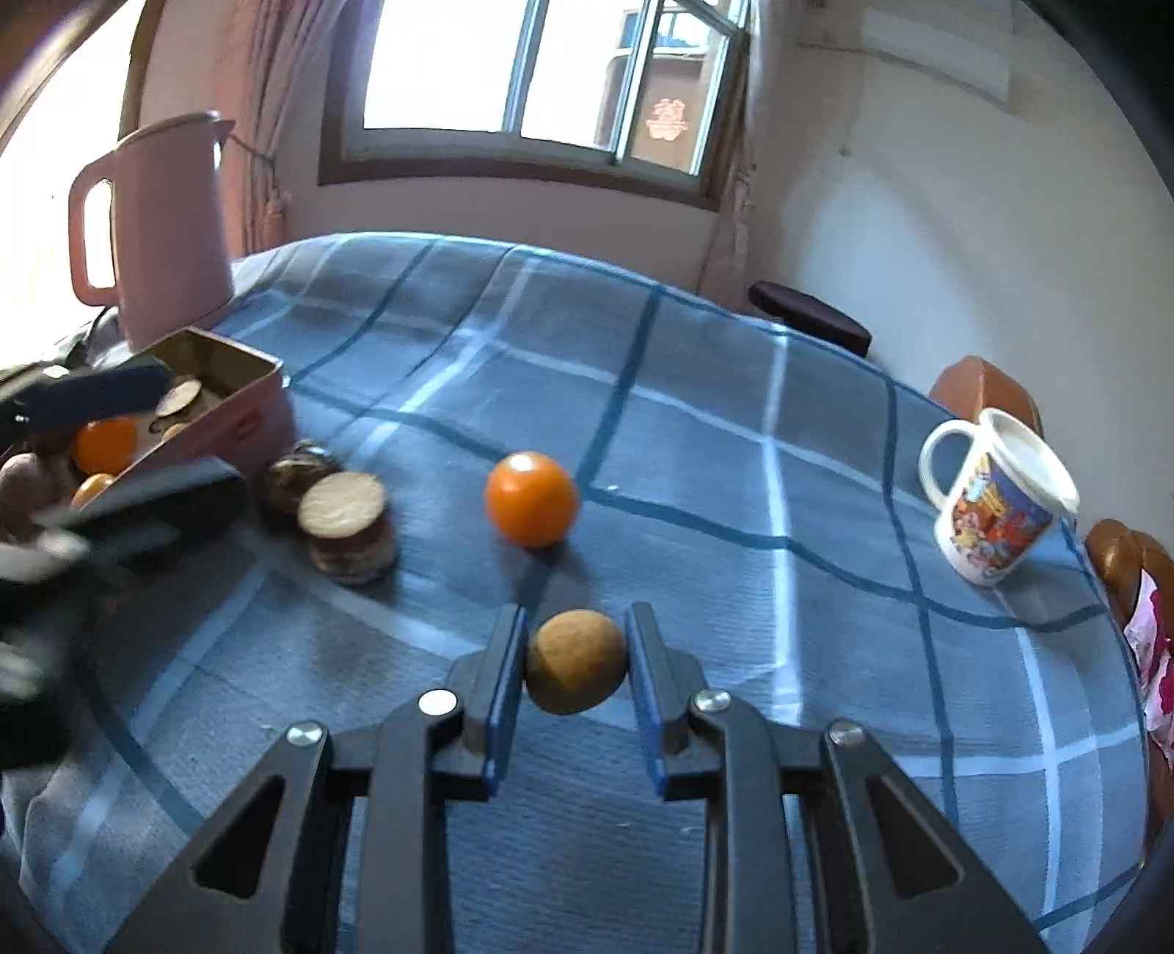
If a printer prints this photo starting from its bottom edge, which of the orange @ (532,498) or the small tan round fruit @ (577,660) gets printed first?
the small tan round fruit

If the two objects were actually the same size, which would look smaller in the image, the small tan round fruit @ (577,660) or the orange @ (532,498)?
the orange

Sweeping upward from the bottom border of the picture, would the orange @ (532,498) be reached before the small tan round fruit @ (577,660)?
no

